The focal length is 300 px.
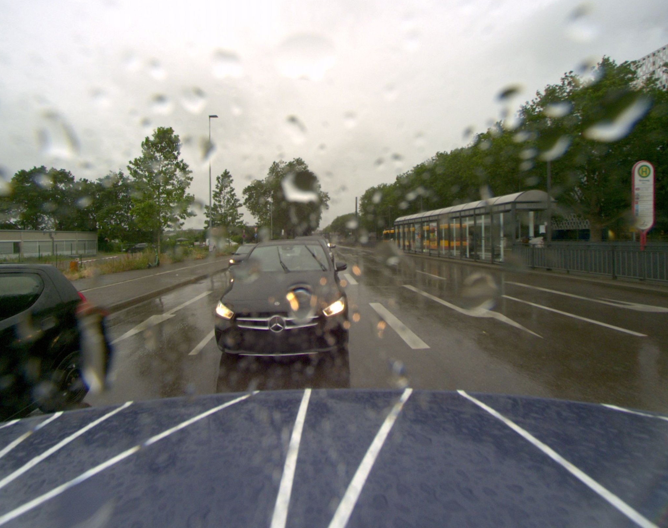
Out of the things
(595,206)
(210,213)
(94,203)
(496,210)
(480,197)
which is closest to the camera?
(496,210)

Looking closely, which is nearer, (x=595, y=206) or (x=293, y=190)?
(x=595, y=206)

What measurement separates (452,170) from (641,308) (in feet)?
155

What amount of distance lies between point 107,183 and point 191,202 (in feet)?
159

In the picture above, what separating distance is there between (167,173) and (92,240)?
46.3 metres

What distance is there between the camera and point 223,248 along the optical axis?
31861mm

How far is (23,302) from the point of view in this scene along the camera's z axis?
7.98 feet

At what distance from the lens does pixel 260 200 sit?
2260 inches

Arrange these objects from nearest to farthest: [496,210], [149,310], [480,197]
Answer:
[149,310] → [496,210] → [480,197]

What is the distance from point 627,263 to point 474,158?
3874 cm

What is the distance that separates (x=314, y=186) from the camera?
6173 cm

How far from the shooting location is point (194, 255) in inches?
847

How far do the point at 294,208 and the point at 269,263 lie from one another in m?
50.8

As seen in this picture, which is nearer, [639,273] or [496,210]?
[639,273]

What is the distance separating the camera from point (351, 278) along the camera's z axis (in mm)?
12039

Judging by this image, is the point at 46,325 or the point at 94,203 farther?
the point at 94,203

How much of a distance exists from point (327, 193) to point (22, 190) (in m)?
56.3

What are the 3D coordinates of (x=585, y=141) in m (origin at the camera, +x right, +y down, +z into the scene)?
(24.67, -12.21, 30.96)

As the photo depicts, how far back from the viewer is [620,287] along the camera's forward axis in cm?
854

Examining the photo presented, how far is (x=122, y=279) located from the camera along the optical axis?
451 inches

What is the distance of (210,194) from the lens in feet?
79.7

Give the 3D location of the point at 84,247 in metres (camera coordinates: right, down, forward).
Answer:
(-43.80, -2.87, 48.25)

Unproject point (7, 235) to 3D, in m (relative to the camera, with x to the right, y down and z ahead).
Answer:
(-42.54, -3.65, 34.87)
